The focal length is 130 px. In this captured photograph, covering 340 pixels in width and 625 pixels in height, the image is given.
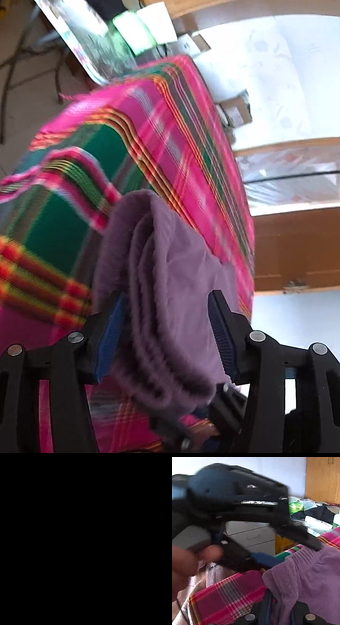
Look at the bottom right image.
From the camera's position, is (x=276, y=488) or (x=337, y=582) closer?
(x=276, y=488)

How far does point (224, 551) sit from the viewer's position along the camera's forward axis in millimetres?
153

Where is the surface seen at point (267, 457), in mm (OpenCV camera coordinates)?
(74, -899, 1167)

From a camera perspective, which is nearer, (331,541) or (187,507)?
(187,507)

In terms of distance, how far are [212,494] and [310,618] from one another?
0.388ft

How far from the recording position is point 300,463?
4.177 feet

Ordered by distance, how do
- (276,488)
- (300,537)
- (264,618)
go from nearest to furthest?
1. (264,618)
2. (276,488)
3. (300,537)

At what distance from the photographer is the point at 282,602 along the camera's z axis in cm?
9.1

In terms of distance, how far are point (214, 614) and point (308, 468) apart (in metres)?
1.64

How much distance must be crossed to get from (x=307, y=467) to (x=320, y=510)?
906mm

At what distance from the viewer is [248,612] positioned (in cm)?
14.2

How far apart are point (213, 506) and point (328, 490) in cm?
134.1

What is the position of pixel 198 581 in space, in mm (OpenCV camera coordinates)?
(-263, 166, 510)

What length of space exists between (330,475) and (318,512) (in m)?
0.65

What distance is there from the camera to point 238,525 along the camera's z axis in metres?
0.95

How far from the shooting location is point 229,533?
0.96 meters

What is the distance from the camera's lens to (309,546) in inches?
4.67

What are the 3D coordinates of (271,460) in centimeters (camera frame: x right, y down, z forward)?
(11.7, -88.4, 118.9)

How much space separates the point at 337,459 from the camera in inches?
33.28

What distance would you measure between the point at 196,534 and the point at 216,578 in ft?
1.26

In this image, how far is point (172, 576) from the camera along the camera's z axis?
88 millimetres

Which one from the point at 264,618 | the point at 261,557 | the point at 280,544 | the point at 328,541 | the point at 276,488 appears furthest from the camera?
the point at 280,544
